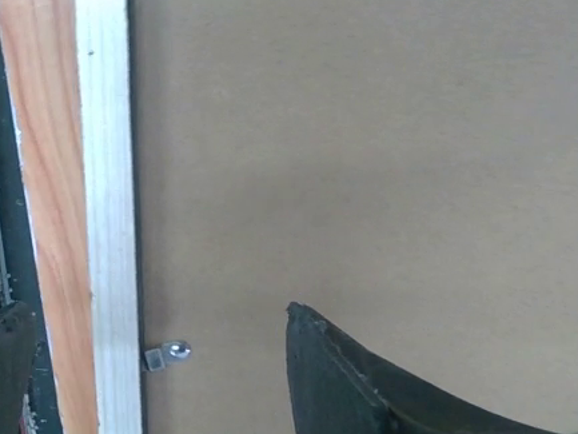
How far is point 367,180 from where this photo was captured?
200 mm

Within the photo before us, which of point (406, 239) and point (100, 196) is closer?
point (100, 196)

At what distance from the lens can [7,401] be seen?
0.112 m

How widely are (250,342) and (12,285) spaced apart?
0.289 ft

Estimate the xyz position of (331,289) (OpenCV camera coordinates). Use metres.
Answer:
(0.014, 0.026, 0.207)

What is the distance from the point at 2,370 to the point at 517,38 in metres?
0.179

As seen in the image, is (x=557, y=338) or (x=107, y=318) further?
(x=557, y=338)

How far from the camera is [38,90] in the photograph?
0.579 ft

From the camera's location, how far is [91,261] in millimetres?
183

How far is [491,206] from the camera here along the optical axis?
20.9 cm

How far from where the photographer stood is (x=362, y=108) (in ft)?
0.638

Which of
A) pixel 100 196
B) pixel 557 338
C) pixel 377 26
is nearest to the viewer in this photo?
pixel 100 196

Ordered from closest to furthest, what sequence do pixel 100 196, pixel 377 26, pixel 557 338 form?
1. pixel 100 196
2. pixel 377 26
3. pixel 557 338

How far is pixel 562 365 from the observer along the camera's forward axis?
0.227 m

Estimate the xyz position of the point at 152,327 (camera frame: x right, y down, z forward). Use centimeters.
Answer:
(-4.9, 4.0, 20.0)

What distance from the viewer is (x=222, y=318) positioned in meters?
0.203

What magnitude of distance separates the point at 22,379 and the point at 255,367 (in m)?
0.100

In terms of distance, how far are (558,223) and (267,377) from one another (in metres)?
0.112

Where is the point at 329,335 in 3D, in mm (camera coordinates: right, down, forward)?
(7, 24, 116)

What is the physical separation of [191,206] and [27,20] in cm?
7.9

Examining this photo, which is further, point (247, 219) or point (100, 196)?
point (247, 219)

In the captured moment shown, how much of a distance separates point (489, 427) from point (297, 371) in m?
0.057

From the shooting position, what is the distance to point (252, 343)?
0.680 feet
